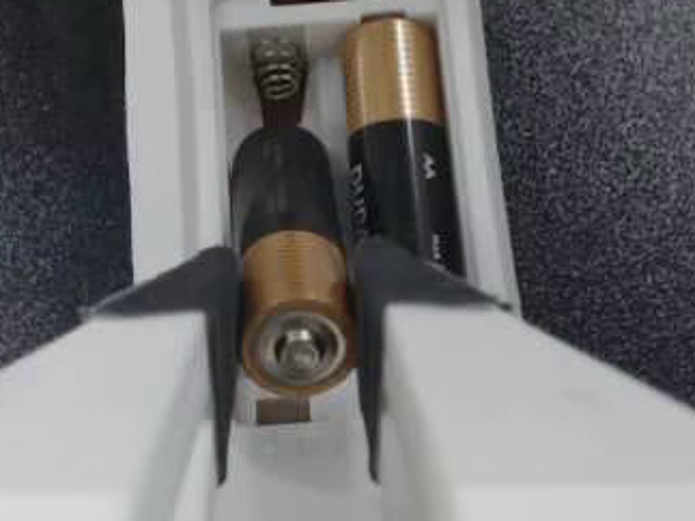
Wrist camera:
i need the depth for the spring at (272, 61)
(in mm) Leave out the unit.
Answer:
197
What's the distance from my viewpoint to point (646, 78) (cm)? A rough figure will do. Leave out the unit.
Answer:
22
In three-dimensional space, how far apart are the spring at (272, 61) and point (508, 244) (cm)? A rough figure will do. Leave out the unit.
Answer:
4
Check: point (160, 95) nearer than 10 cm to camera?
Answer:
No
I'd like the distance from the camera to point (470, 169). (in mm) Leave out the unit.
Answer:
185
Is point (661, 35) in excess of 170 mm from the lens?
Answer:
Yes
